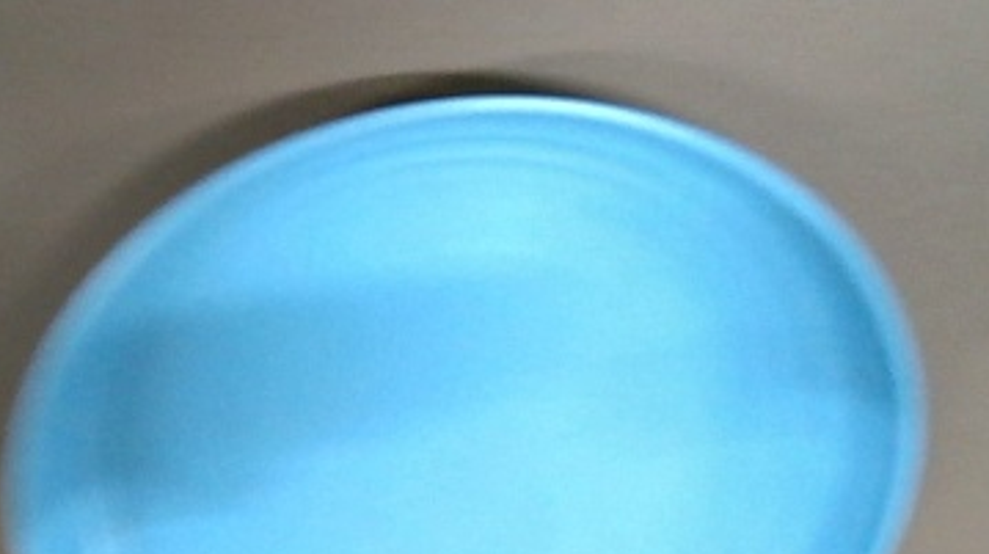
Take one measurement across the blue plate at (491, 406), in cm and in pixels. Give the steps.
True size ≈ 19.2 cm
Edge pixels: (21, 398), (914, 490)
Size in the image = √((914 - 21)² + (490 - 398)²) = 898 px
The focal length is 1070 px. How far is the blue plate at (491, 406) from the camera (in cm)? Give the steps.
Depth = focal length · true size / size in the image = 1070 · 19.2 / 898 = 22.9 cm
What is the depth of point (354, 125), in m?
0.184
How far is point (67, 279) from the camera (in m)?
0.222
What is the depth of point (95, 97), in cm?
20.3
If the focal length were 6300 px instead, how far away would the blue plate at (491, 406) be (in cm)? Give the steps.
Depth = focal length · true size / size in the image = 6300 · 19.2 / 898 = 134.7 cm
